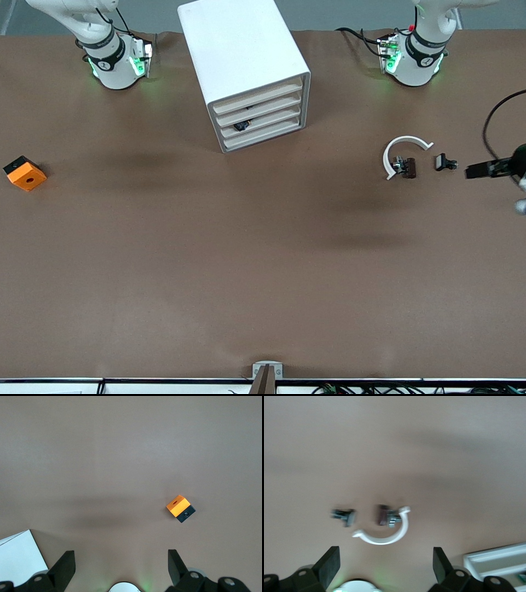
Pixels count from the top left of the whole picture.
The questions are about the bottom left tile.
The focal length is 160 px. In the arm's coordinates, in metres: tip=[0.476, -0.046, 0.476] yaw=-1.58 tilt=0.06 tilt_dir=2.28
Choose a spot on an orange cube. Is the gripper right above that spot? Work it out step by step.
Orange cube: pixel (179, 508)
Spot straight below the gripper: (133, 491)
Gap right in the picture ≈ 0.170 m
Gap up in the picture ≈ -0.053 m
Picture right, in the arm's axes = (cos(yaw), sin(yaw)) = (cos(-1.58), sin(-1.58)) = (-0.009, -1.000)
Picture up, in the arm's axes = (-sin(yaw), cos(yaw)) = (1.000, -0.009)
Move = gap right × picture right + gap up × picture up = 0.170 × (-0.009, -1.000) + (-0.053) × (1.000, -0.009) = (-0.055, -0.170) m
Target = tip + move = (0.476, -0.046) + (-0.055, -0.170) = (0.421, -0.216) m
Length of the move = √((-0.055)² + (-0.170)²) = 0.179 m
Lined up (within 0.02 m)? 0.179 ≥ 0.02, so no
